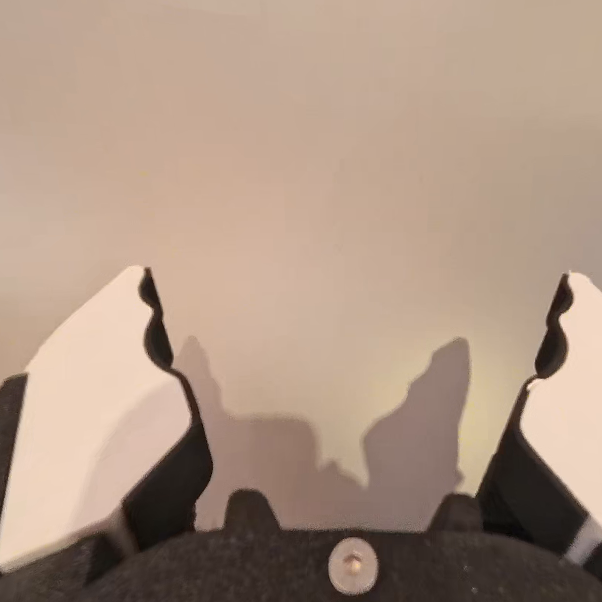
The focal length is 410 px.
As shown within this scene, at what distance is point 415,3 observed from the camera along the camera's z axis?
28.1 centimetres

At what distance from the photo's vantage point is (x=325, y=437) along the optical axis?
203 millimetres

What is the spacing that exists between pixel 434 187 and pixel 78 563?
23.2 cm

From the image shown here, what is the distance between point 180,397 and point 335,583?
0.043 m

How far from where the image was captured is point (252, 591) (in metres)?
0.049

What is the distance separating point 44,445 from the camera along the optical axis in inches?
2.91

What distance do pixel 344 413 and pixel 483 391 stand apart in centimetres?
7.1

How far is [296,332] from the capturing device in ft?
0.727

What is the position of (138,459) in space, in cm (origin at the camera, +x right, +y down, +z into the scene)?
(-2.5, 2.5, 7.0)

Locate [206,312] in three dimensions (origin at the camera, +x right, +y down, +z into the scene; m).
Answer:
(-0.049, 0.005, 0.234)

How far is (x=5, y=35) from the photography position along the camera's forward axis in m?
0.325

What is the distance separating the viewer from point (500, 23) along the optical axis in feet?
0.869

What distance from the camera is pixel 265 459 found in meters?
0.205

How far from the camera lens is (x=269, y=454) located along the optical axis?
205 mm

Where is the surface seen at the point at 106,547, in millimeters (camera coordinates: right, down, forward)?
(-26, 34, 62)
